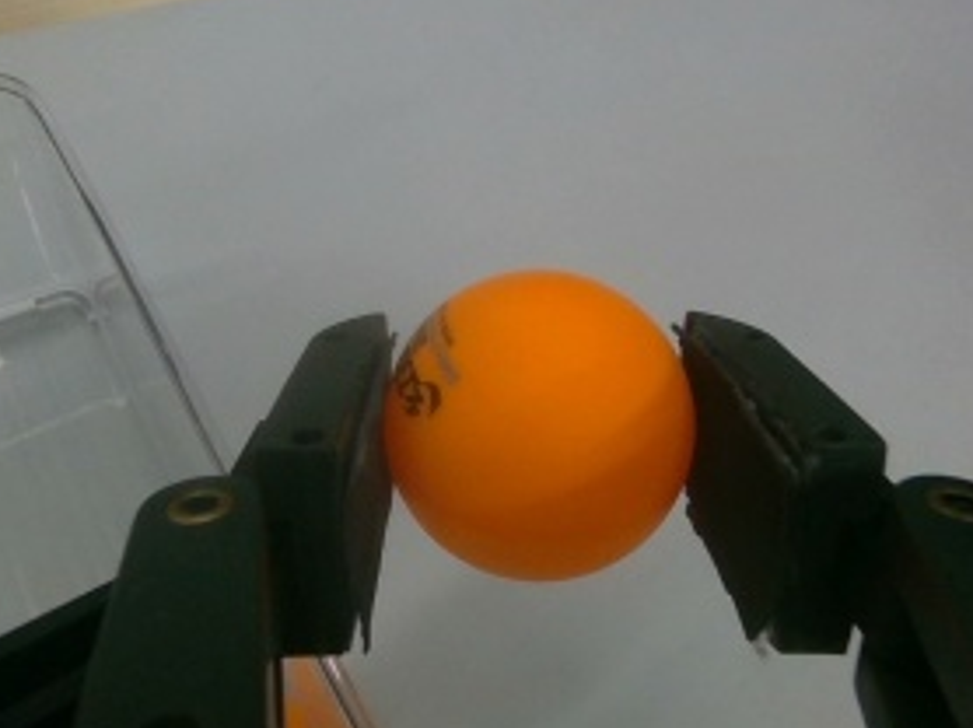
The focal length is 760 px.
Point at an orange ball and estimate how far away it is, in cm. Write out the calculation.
Pixel: (537, 397)
Edge pixels: (431, 317), (649, 535)
Apparent size = sqrt((649 - 431)**2 + (535 - 317)**2) = 308 px
Actual size ~ 3.2 cm
Distance from the camera = focal length * actual size / apparent size = 760 * 3.2 / 308 = 7.9 cm
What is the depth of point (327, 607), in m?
0.07
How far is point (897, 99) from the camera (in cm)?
35.0
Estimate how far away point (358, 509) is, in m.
0.08
